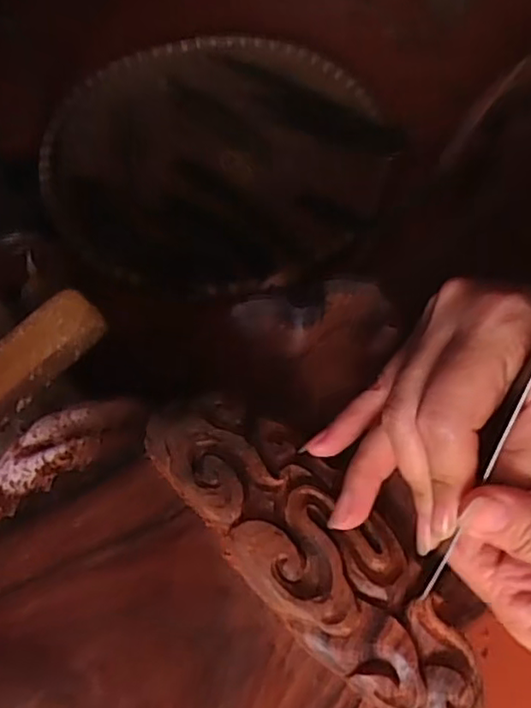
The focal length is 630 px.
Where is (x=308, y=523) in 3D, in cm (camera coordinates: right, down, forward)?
(1.6, 6.2, 23.7)

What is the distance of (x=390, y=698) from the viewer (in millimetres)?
224

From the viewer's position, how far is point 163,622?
0.223 m

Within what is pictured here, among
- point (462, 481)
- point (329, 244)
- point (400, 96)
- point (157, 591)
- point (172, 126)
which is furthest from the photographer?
point (400, 96)

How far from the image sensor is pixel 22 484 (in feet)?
1.124

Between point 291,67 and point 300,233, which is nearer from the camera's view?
point 300,233

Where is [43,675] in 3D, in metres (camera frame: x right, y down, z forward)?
(-0.073, 0.105, 0.211)

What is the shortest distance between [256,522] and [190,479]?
30 mm

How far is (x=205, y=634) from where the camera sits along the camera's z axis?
8.85 inches

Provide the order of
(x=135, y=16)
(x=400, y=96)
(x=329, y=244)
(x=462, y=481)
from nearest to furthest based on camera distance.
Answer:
(x=462, y=481)
(x=329, y=244)
(x=400, y=96)
(x=135, y=16)

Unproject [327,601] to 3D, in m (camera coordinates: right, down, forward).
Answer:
(0.022, 0.087, 0.226)

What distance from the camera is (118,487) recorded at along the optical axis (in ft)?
0.794

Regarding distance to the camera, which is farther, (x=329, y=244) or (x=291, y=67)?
(x=291, y=67)

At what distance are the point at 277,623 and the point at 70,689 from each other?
0.072 m

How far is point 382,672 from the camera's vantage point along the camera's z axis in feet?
0.733

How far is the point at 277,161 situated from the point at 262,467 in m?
0.460

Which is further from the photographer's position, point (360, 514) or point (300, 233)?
point (300, 233)

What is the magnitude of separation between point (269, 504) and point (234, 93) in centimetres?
56.8

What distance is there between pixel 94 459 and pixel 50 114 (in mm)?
464

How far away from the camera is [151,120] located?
2.215 ft

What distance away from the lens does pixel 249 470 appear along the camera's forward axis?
24.6 cm

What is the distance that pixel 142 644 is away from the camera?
220mm

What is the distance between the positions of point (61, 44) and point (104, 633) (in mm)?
1208
